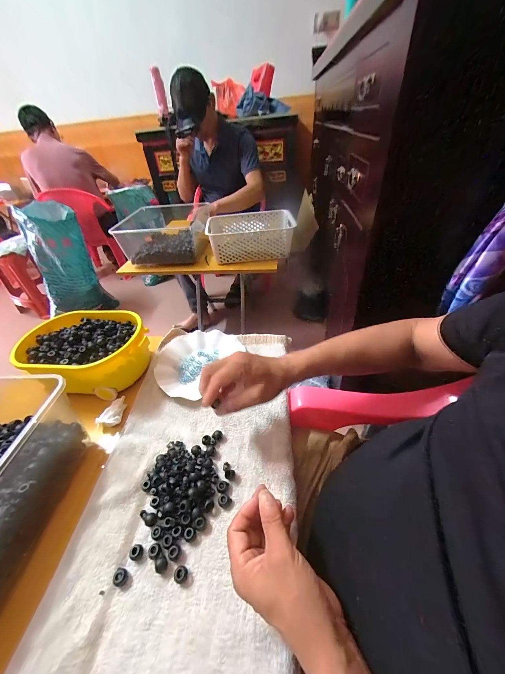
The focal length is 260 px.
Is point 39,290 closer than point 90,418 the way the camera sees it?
No

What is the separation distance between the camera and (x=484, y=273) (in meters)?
0.53

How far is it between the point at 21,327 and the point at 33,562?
1.93 metres

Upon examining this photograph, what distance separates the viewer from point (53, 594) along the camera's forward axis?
29.7 centimetres

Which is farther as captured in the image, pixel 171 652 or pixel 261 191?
pixel 261 191

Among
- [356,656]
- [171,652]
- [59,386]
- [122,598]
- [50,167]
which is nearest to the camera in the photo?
[356,656]

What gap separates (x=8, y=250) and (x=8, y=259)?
0.248 ft

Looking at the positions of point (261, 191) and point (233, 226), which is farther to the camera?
point (261, 191)

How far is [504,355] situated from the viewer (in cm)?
29.3

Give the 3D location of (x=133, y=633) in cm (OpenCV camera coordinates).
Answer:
(-12.4, 30.9, 26.8)

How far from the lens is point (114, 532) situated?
340mm

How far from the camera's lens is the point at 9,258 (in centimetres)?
154.0

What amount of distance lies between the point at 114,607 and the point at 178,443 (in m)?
0.19

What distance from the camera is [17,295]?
172.4 centimetres

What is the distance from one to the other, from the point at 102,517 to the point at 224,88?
6.866ft

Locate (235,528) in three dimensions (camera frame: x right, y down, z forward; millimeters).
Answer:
(-18, 208, 279)

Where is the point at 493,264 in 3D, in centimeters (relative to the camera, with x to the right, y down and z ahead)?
(47.7, -14.4, 51.0)

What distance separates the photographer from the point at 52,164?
1594 millimetres

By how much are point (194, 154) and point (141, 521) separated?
1.46 metres

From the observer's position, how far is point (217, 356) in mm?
575

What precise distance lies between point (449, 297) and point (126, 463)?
2.453ft

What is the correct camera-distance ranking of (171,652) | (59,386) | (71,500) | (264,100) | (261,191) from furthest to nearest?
(264,100) > (261,191) > (71,500) > (59,386) > (171,652)

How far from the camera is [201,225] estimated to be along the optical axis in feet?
3.93
